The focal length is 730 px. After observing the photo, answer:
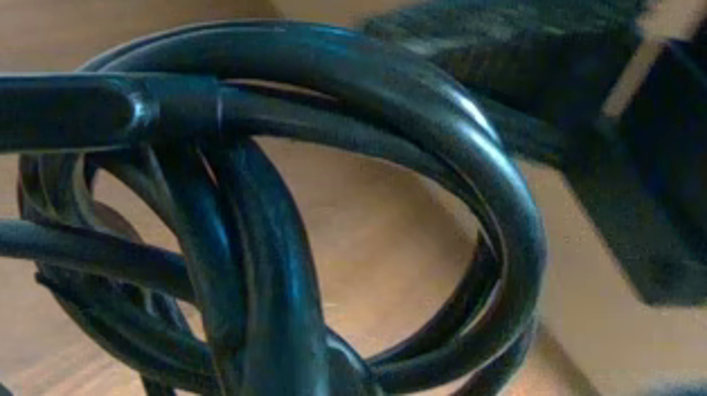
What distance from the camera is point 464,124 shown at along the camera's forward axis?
9.8 cm

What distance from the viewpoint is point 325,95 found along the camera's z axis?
95 millimetres

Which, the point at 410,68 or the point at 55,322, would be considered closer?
the point at 410,68

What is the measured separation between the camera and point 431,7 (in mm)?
166

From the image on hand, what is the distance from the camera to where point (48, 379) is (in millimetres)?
468

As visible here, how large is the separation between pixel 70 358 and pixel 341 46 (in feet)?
1.479

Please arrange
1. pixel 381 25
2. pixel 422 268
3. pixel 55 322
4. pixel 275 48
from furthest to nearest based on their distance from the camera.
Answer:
pixel 422 268 → pixel 55 322 → pixel 381 25 → pixel 275 48

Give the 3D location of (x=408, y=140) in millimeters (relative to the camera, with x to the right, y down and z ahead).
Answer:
(7, -8, 97)

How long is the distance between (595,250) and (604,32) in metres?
0.720

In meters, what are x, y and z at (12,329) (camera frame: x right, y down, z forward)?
(-0.221, 0.085, 0.471)

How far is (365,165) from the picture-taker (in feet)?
2.833

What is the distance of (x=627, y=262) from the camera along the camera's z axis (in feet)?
0.604

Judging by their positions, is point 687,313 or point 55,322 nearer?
point 55,322

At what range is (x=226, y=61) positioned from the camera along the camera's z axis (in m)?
0.093

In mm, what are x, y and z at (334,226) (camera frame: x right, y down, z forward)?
(-21, 27, 758)

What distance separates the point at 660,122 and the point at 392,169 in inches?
28.00

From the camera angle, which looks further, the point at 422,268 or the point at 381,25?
the point at 422,268

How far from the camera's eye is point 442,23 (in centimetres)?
16.5

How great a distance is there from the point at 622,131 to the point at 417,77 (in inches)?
4.57

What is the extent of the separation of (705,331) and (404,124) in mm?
838

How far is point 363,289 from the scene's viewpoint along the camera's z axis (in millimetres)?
730

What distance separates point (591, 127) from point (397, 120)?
115 millimetres

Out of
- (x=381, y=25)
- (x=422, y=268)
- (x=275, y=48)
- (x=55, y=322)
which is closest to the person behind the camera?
(x=275, y=48)
